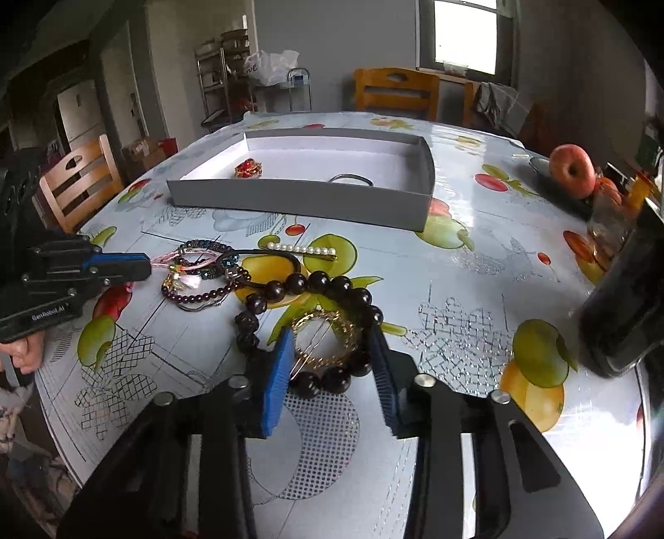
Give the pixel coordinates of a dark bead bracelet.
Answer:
[316, 286]

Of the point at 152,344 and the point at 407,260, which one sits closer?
the point at 152,344

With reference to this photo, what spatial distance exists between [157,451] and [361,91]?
4.500 feet

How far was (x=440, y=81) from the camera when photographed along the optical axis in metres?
0.89

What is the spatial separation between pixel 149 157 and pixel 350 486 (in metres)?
2.29

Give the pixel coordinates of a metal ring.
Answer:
[351,179]

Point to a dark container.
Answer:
(623, 307)

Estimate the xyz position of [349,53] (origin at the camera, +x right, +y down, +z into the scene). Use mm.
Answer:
(110, -1147, 972)

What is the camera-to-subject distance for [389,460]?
0.10m

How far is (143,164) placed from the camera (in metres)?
1.50

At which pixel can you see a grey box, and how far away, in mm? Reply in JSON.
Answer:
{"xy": [316, 199], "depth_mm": 221}

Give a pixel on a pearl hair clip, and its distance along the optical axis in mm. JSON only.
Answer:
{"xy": [301, 249], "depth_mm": 202}

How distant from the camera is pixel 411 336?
0.14m

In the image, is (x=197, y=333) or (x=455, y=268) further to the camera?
(x=455, y=268)

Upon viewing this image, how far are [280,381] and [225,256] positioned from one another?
0.449 ft

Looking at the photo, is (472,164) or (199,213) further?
(472,164)

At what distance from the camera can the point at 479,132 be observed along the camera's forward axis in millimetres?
488

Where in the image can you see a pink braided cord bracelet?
(187, 259)

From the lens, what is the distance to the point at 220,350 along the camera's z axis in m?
0.14

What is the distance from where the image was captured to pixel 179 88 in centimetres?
162.3

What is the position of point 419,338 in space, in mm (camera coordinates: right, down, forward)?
(54, 40, 143)

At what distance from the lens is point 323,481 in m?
0.09

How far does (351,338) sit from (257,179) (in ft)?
0.54
